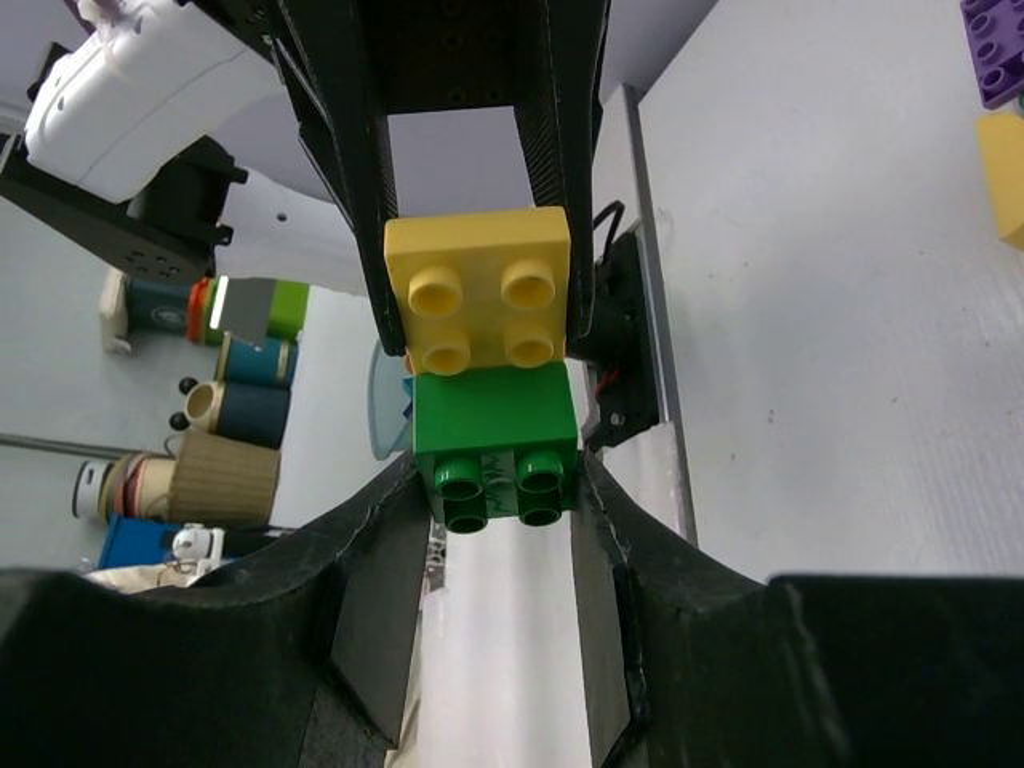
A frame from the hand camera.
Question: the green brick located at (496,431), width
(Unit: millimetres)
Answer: About 31 mm.

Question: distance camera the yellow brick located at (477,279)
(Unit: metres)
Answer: About 0.110 m.

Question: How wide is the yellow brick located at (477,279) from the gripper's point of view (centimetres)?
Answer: Approximately 3.0 cm.

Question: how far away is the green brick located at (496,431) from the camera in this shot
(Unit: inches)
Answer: The green brick located at (496,431) sits about 4.8 in away.

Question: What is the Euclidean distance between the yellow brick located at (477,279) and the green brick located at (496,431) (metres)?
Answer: Around 0.031 m, point to point.

